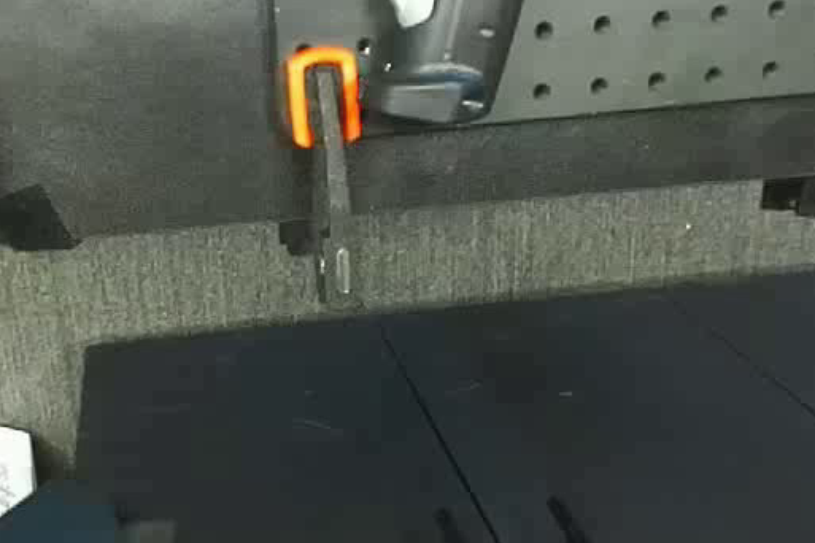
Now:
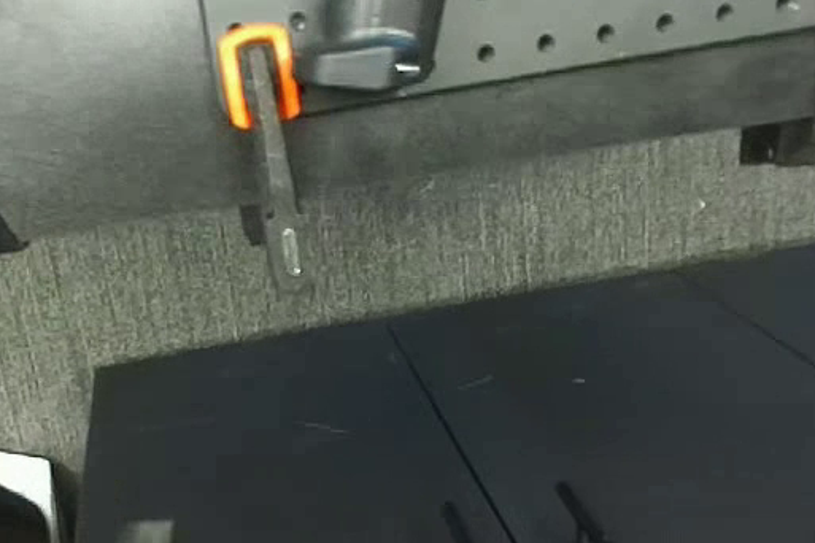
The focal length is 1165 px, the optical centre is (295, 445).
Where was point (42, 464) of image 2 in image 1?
[22, 436]
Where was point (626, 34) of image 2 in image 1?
[676, 83]
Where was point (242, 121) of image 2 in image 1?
[303, 140]
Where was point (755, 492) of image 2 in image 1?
[736, 518]
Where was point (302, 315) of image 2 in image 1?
[291, 306]
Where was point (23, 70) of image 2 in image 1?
[91, 73]
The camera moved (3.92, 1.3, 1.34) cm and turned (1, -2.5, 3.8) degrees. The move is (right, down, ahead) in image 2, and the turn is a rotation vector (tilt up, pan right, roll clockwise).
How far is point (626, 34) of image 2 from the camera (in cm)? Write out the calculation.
Same point in image 1: (676, 83)
Lens distortion: small
With the camera's turn undone = (676, 83) rotated by (-1, 2.5, -3.8) degrees = (706, 74)
Shift in x = 706 - 626 = 80 px
Pixels from centre = 706 - 295 = 411 px
Depth = (focal length · move right - pixels from centre · move ahead) / shift = (1165 · 3.92 - 411 · 1.34) / 80 = (4566.8 - 550.74) / 80 = 4016.06 / 80 = 50.2 cm
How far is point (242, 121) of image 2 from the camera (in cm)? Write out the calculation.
Same point in image 1: (303, 140)
Lens distortion: small
With the camera's turn undone = (303, 140) rotated by (-1, 2.5, -3.8) degrees = (334, 160)
Shift in x = 334 - 242 = 92 px
Pixels from centre = 334 - 295 = 39 px
Depth = (focal length · move right - pixels from centre · move ahead) / shift = (1165 · 3.92 - 39 · 1.34) / 92 = (4566.8 - 52.26) / 92 = 4514.54 / 92 = 49.1 cm
